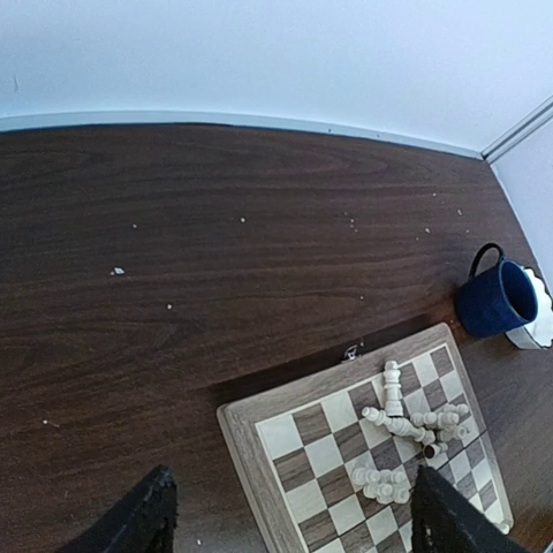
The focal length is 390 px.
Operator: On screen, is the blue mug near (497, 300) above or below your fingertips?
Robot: The blue mug near (497, 300) appears above the fingertips in the picture.
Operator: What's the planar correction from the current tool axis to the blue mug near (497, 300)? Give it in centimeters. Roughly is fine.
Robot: It's 25 centimeters to the right and 10 centimeters down.
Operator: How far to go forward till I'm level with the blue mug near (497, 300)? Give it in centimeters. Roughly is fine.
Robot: Approximately 33 centimeters.
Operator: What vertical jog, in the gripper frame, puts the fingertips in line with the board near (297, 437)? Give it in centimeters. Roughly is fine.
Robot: The up/down move of the end effector in its own frame that lines it up with the board near (297, 437) is 15 centimeters down.
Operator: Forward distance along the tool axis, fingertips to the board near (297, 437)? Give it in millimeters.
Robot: That'd be 166 millimeters.
